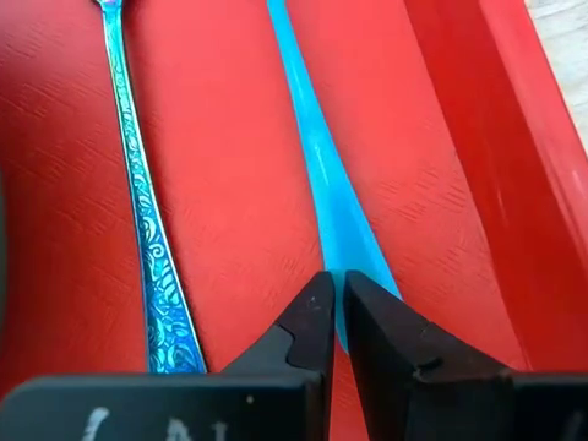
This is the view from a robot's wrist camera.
Find the distance between point (x=502, y=224) and the camera. The depth of point (x=502, y=224) is 102 mm.
distance camera point (x=164, y=77) Along the camera's viewing axis, point (x=164, y=77) is 130 mm out.
Does point (x=163, y=232) sit beyond the 70 mm mark from the camera? Return a boolean. true
How far back from the lens is point (x=142, y=169)? The z-distance from the camera to point (x=142, y=169) is 125 mm.
Please determine how far apart point (x=337, y=265) and point (x=164, y=77) are. Point (x=337, y=265) and point (x=164, y=77) sit about 82 mm from each other.
Quick one: depth of point (x=337, y=265)? The distance between the lens and point (x=337, y=265) is 113 mm.
What's the length of the vector from point (x=502, y=224) to point (x=104, y=201)? The segment joining point (x=502, y=224) and point (x=104, y=201) has a length of 119 mm.
Can you tell how far point (x=431, y=240) is from the camera? Point (x=431, y=240) has a depth from the camera of 111 mm.
